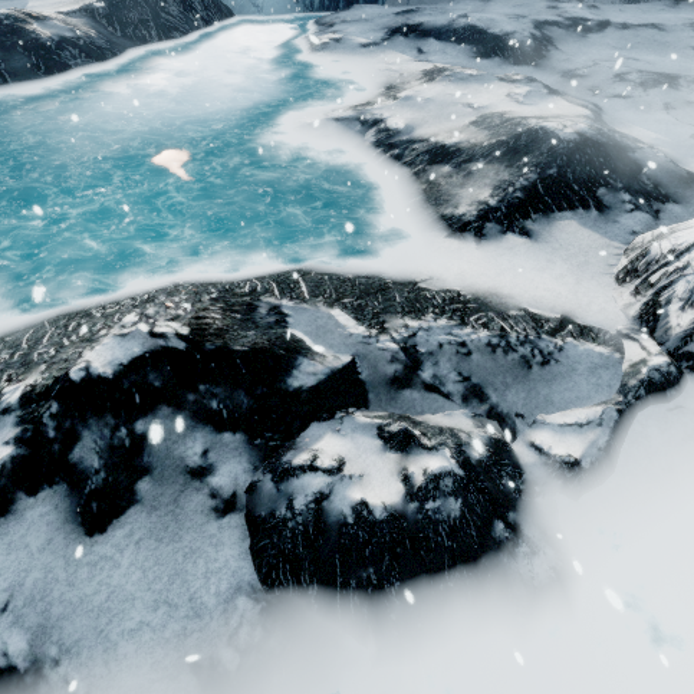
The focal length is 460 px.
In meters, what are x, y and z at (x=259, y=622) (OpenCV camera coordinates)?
(-0.59, 1.88, 2.98)

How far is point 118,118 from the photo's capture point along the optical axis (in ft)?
35.4

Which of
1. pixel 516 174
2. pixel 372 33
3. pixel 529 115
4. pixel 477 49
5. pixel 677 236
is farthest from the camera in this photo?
pixel 372 33

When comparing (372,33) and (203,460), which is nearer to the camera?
(203,460)

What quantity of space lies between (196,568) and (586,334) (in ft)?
14.7

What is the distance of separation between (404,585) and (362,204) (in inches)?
240

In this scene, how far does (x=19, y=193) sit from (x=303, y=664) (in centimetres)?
863

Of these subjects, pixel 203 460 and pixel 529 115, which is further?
pixel 529 115

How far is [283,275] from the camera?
18.5 ft

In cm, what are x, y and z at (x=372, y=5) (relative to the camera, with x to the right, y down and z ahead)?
(99, -1217, 1788)

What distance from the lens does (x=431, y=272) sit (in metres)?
6.00

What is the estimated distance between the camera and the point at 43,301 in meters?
5.88

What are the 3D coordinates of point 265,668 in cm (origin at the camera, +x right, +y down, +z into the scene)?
(-54, 212, 284)

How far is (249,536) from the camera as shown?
3.21 m

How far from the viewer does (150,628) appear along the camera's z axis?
289cm

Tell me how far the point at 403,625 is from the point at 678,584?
7.22 feet

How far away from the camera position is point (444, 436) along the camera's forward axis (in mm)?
3612

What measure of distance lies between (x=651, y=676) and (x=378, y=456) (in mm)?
2412

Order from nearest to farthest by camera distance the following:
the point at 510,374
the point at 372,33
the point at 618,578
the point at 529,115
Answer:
the point at 618,578 → the point at 510,374 → the point at 529,115 → the point at 372,33

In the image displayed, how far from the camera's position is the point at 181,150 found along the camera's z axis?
938cm

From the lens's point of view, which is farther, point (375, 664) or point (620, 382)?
point (620, 382)

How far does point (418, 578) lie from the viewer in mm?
3106

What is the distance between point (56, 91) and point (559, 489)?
44.2 feet
